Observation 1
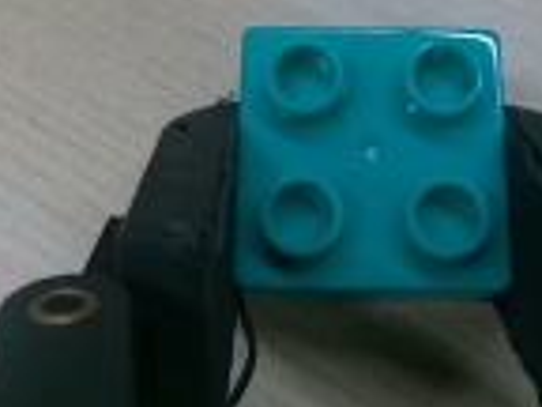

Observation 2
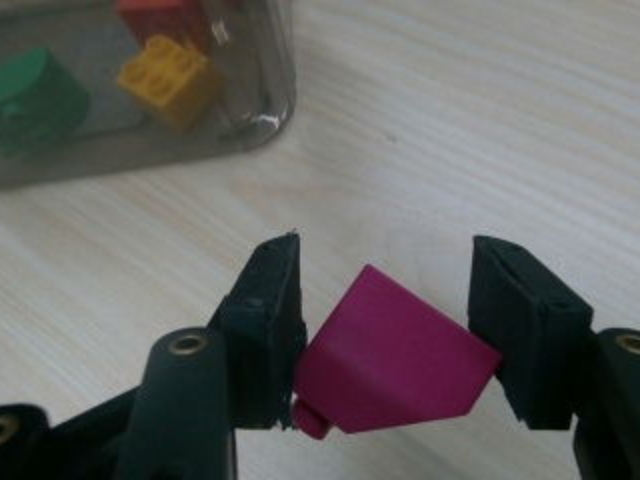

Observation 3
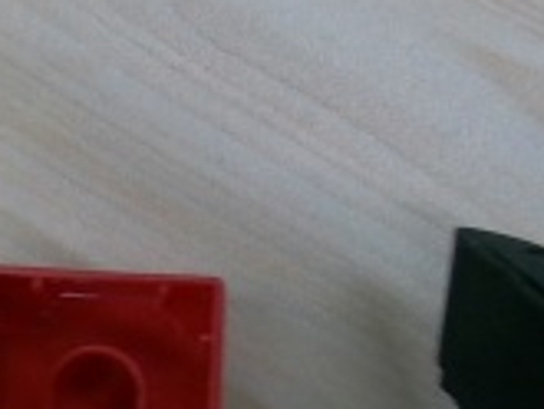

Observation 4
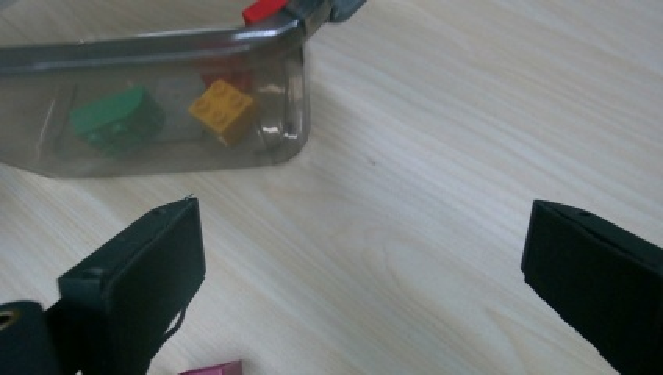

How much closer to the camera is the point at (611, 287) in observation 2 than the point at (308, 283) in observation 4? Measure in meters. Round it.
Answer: 0.05
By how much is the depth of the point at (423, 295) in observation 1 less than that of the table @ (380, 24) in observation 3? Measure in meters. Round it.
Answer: 0.04
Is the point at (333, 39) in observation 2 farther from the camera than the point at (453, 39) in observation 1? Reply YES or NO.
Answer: YES
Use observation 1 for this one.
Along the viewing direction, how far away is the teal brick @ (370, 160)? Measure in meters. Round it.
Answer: 0.09
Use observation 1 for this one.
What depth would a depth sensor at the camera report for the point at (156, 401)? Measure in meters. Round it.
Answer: 0.08
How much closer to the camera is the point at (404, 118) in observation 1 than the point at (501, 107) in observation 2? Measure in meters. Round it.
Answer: 0.11
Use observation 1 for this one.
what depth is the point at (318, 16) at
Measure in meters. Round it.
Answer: 0.12
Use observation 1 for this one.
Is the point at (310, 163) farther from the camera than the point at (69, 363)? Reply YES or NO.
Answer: YES
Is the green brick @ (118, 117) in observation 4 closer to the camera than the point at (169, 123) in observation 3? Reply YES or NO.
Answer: NO
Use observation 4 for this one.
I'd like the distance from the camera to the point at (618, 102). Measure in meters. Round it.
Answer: 0.24
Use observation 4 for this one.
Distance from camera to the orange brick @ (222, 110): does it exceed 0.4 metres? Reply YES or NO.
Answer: NO
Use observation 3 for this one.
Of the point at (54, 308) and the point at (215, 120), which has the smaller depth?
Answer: point at (54, 308)
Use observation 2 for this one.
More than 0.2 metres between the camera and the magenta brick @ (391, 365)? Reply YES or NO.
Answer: NO
